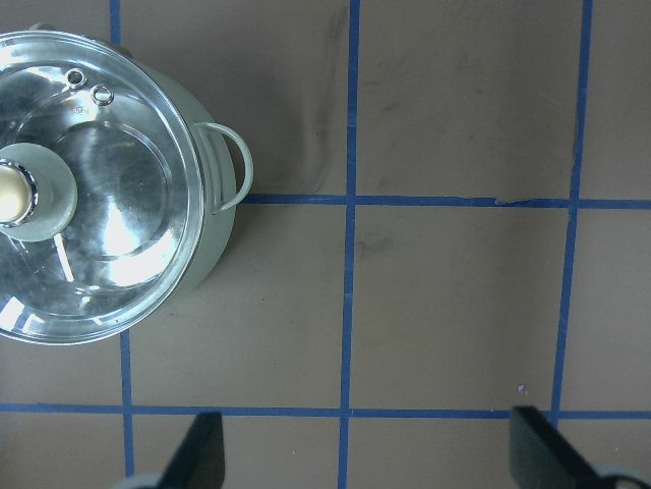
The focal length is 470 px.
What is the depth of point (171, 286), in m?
0.37
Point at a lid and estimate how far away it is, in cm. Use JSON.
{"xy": [101, 194], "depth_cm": 42.1}
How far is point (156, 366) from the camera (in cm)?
52.3
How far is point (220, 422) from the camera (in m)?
0.14
